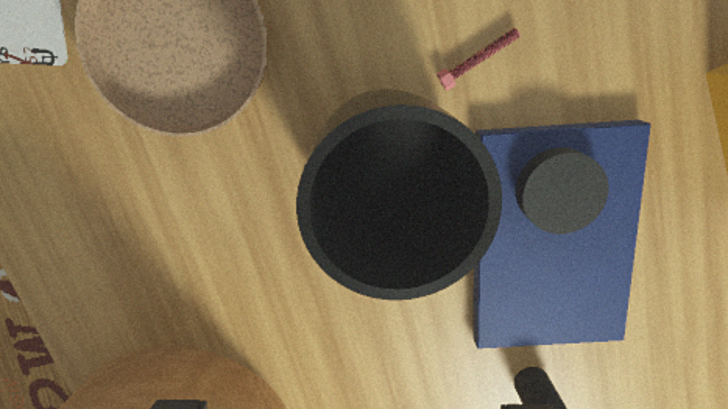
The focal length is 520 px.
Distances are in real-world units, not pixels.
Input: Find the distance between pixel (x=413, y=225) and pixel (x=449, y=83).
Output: 5.0 cm.
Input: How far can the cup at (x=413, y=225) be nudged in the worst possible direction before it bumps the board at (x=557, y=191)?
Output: 0.8 cm.
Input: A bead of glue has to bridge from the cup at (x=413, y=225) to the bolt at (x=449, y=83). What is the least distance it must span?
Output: 0.7 cm.
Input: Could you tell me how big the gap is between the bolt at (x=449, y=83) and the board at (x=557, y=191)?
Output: 1.8 cm.
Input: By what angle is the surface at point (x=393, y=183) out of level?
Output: 0 deg.
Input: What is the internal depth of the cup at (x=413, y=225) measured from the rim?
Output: 5.5 cm.
